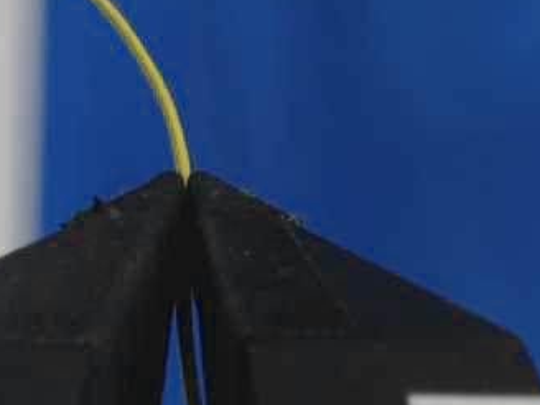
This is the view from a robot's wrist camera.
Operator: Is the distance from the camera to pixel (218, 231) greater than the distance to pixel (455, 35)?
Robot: No
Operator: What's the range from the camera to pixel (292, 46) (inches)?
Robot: 13.3 in
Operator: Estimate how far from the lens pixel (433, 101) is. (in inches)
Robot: 13.4 in
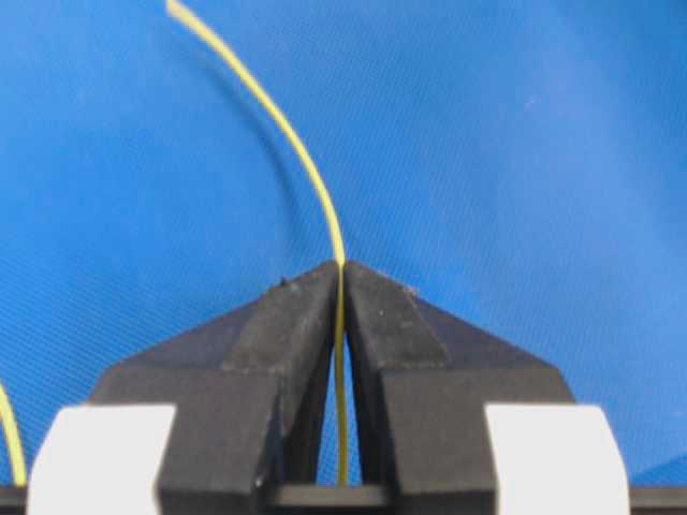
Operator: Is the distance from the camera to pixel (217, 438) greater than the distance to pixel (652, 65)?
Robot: No
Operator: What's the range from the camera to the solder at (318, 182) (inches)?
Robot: 7.3 in
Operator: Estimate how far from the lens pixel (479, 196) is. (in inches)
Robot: 7.6 in
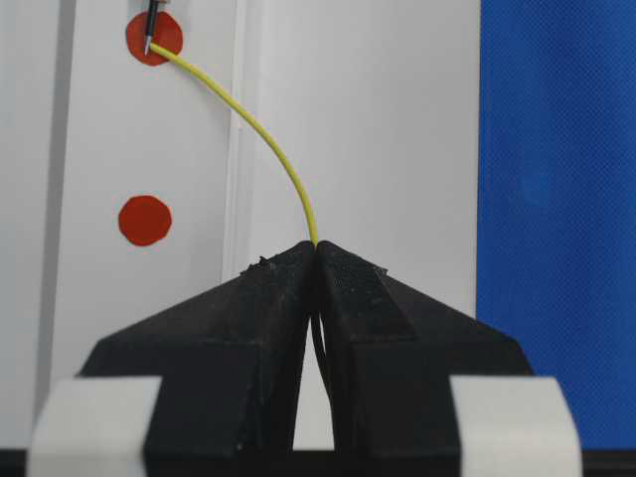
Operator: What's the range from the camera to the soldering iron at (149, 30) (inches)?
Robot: 7.6 in
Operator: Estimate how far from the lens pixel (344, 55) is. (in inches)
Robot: 8.6 in
